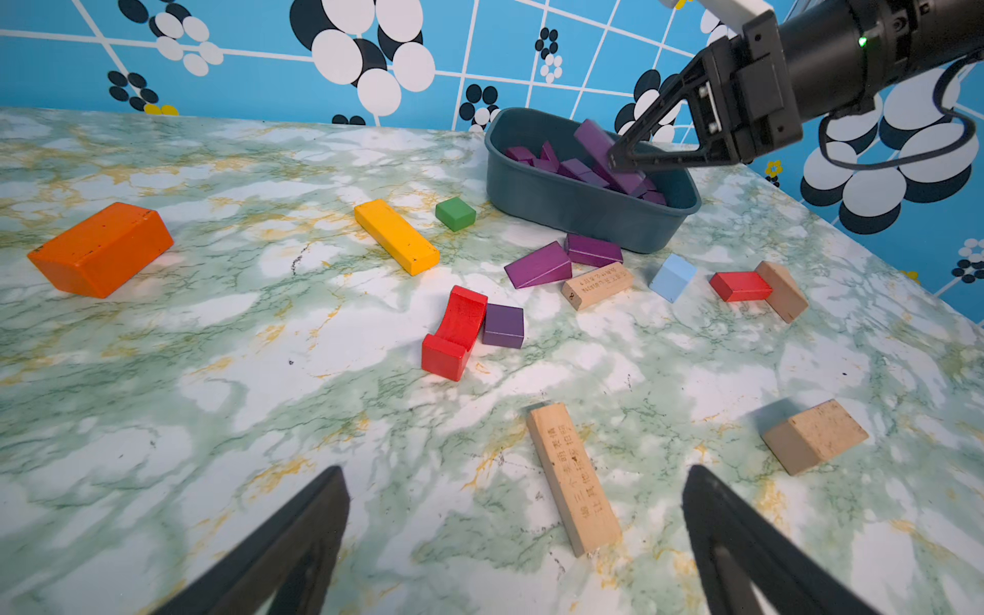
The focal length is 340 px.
- Judging by the image, how wide do you think the purple cube is, in meters? Leave out the unit.
= 0.032
- Find the real distance, not the image one, between the purple wedge near [537, 264] and the purple cube near [504, 326]. In meters, please. Leave out the unit.
= 0.085
- I'm wondering whether the tan bar near [572, 478] is less wide than 0.013 m. True or false?
= False
- farther from camera: the storage bin or the tan bar near [572, 478]?
= storage bin
- Could you work out the distance between the storage bin near [575, 212] and the purple bar near [594, 249], in meters? Leave out the unit.
= 0.042
